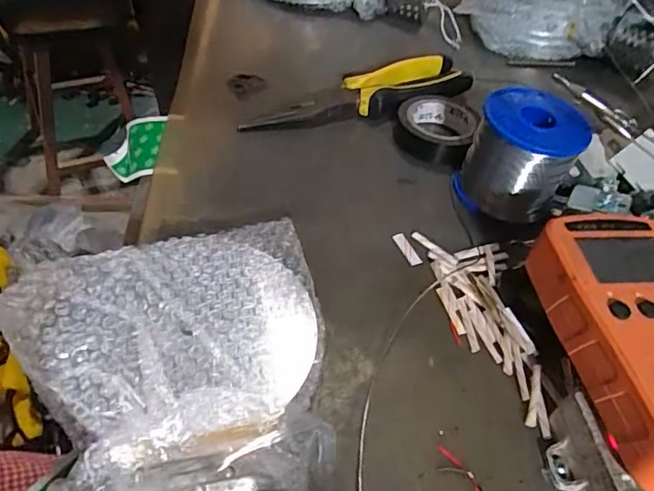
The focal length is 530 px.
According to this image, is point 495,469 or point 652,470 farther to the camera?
point 495,469

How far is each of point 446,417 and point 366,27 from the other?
15.45 inches

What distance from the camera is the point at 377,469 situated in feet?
0.782

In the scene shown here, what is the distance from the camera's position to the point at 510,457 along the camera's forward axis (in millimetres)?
251

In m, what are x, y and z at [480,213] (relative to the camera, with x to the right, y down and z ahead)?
(0.104, -0.022, 0.361)

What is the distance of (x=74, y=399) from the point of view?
0.209 meters

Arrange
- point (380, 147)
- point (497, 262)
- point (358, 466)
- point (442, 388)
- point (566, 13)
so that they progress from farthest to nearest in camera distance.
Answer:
point (566, 13) → point (380, 147) → point (497, 262) → point (442, 388) → point (358, 466)

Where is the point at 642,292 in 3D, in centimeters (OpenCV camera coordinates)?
(14.1, 2.1, 23.8)

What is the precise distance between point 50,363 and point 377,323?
0.159m

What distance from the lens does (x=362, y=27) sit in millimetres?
517

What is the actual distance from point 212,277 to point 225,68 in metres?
0.229

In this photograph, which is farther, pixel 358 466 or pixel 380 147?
pixel 380 147

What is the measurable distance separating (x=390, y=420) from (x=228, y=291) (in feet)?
0.330

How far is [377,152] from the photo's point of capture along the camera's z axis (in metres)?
0.390

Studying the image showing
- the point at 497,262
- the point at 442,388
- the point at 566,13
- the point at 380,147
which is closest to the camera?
the point at 442,388

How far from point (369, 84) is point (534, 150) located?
5.95 inches

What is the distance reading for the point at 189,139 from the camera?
370 mm

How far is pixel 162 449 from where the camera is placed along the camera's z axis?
197 millimetres

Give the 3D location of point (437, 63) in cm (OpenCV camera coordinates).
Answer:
(9.3, -15.3, 44.8)

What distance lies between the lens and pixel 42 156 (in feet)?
4.531

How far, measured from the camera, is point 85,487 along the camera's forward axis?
0.191 meters

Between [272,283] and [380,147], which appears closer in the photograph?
[272,283]

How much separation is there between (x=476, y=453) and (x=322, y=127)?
0.250 meters
